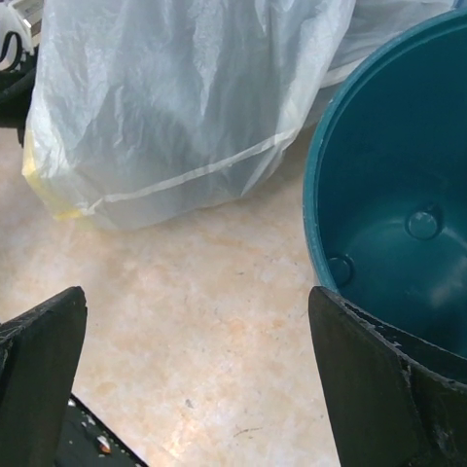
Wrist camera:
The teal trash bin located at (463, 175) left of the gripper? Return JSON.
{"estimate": false}

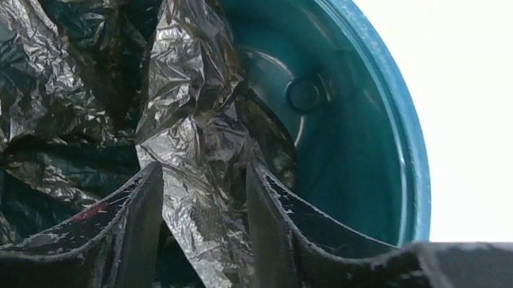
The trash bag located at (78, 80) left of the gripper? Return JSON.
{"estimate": true}

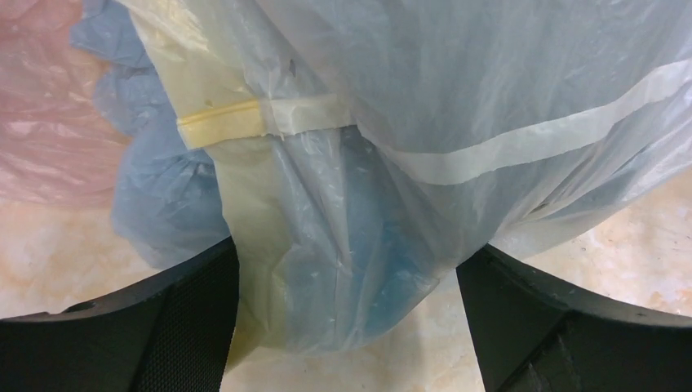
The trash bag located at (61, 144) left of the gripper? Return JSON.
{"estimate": true}

